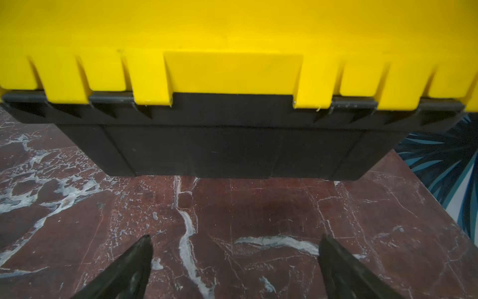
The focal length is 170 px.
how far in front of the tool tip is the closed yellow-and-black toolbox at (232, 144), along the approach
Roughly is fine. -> approx. 9 cm
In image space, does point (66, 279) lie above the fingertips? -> no
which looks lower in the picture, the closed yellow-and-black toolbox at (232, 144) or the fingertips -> the fingertips
